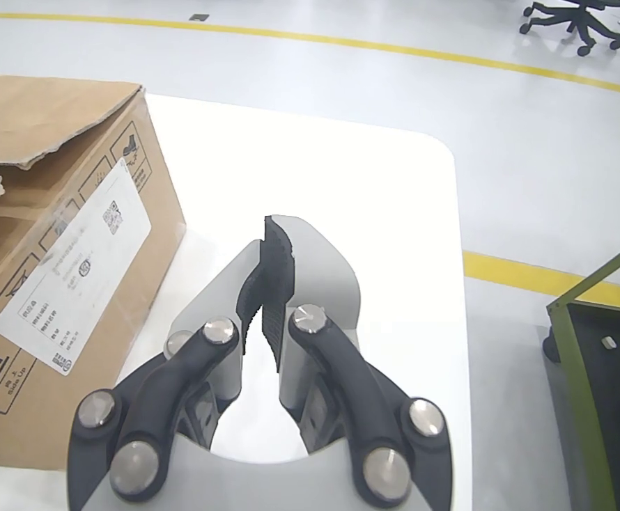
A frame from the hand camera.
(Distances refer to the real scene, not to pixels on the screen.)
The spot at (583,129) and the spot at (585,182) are 0.4 m apart.
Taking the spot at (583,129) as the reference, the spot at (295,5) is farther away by 0.6 m.
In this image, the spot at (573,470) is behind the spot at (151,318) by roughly 0.5 m.
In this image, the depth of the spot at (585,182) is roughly 1.4 m.
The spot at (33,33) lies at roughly 1.7 m from the camera.
